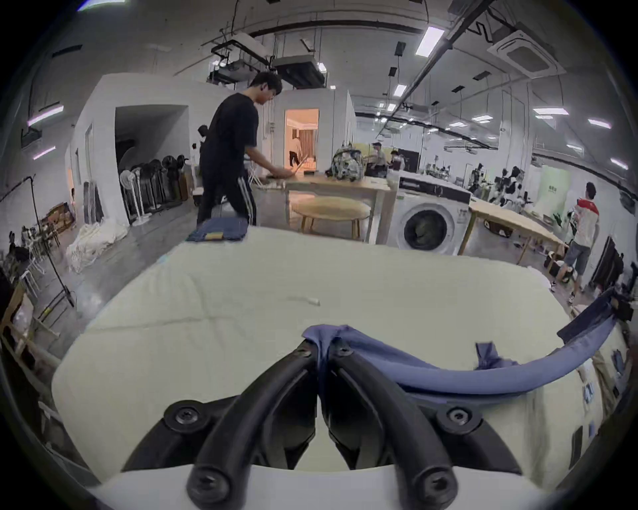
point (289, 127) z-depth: 543.4 centimetres
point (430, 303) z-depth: 51.3 centimetres
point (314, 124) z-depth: 534.3 centimetres
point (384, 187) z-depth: 125.6 centimetres
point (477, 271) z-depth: 67.7 centimetres
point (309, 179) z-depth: 139.4 centimetres
